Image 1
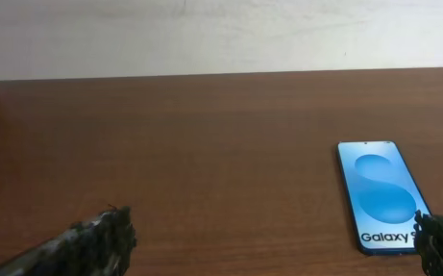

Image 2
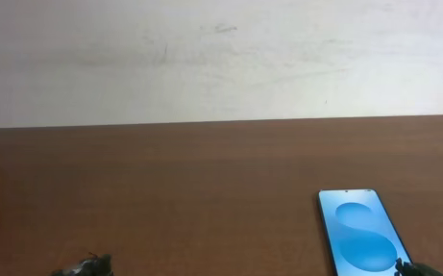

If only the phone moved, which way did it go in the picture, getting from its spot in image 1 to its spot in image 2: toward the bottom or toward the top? toward the bottom
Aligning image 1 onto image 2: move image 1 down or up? down
